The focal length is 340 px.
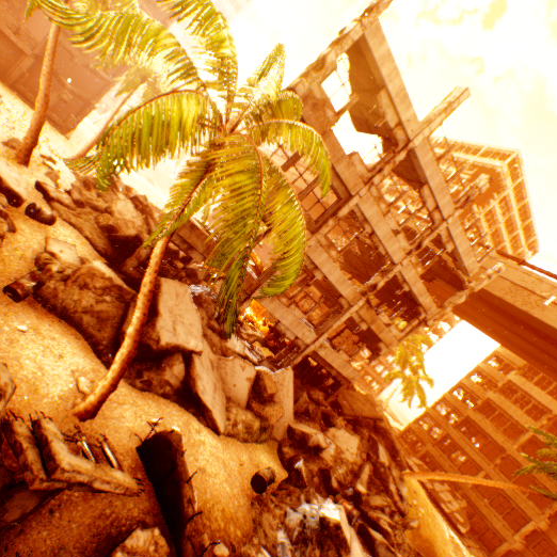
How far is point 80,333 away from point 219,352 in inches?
222

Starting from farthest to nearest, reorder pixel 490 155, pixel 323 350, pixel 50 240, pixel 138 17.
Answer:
pixel 490 155
pixel 323 350
pixel 50 240
pixel 138 17

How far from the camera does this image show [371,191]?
1492 cm

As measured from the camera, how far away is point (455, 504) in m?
34.6

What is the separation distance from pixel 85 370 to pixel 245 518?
5837 millimetres

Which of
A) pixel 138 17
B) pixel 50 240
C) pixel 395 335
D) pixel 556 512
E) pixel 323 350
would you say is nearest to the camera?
pixel 138 17

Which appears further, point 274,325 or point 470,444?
point 470,444

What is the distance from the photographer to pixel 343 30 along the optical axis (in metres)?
12.4

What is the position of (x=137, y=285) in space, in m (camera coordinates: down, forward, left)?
(0.27, 12.91, 5.52)

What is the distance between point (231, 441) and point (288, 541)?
333cm

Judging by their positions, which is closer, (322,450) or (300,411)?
(322,450)

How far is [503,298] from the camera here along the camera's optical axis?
91.8 ft

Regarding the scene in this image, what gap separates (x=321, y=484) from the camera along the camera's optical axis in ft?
44.4

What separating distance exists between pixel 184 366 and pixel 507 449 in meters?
39.5

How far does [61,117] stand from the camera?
3145 centimetres

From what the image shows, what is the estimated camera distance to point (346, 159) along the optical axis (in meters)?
13.5

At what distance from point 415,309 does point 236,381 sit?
12072 millimetres

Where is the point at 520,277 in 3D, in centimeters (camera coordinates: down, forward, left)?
(-6, 2780, -1854)

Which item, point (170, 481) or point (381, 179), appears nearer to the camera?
point (170, 481)

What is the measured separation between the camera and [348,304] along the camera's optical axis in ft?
58.1

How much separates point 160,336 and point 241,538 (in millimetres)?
5595

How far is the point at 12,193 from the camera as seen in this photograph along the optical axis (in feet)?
35.1

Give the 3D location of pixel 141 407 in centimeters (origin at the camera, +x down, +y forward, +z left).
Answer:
(345, 897, 370)
